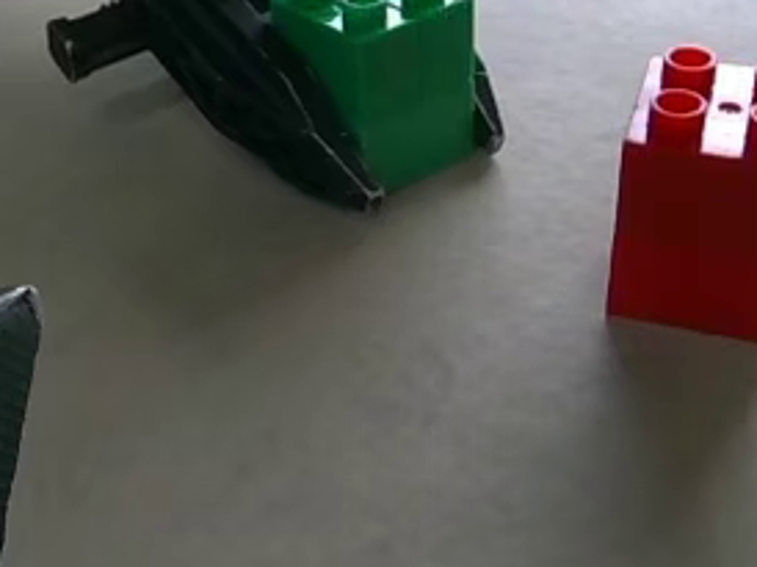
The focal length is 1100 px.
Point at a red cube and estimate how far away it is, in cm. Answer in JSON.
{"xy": [719, 167], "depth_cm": 17.3}
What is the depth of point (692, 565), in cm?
15.2
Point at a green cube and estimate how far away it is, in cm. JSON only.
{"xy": [382, 29], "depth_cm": 22.0}
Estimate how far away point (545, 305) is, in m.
0.20
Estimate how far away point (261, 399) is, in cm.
18.4
